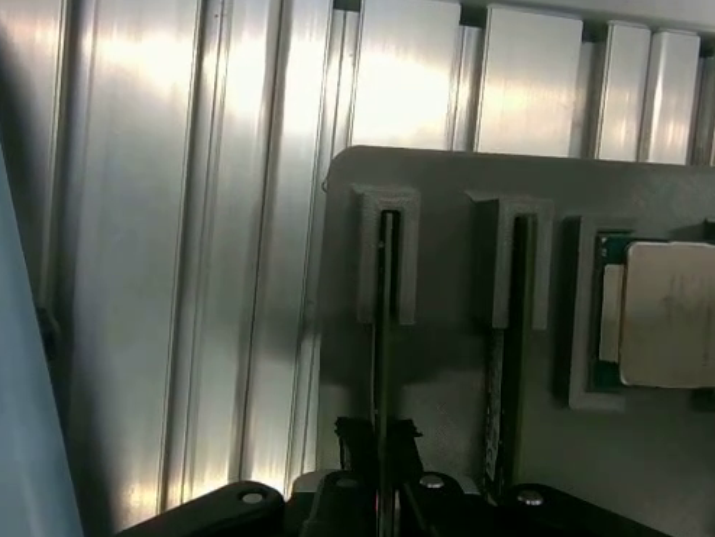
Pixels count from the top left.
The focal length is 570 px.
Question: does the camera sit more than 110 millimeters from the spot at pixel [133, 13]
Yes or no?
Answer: Yes.

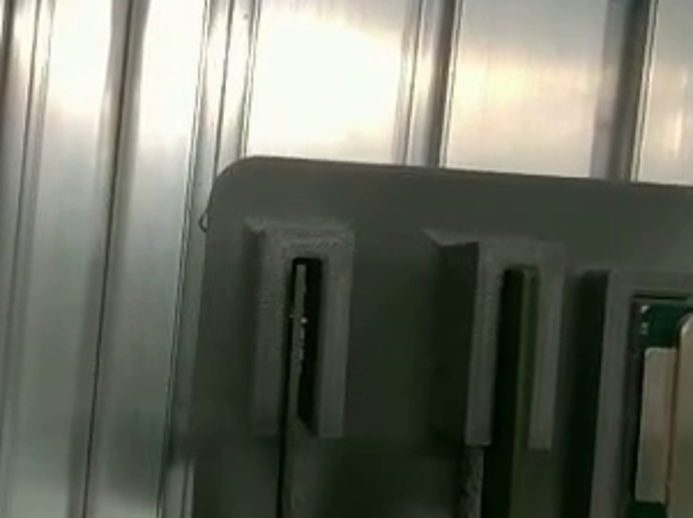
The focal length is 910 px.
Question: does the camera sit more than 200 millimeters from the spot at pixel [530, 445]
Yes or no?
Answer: No.

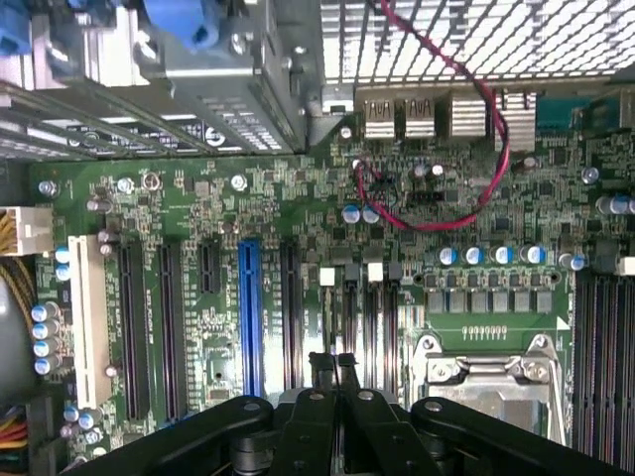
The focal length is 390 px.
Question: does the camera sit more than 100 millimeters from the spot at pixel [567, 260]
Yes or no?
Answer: Yes.

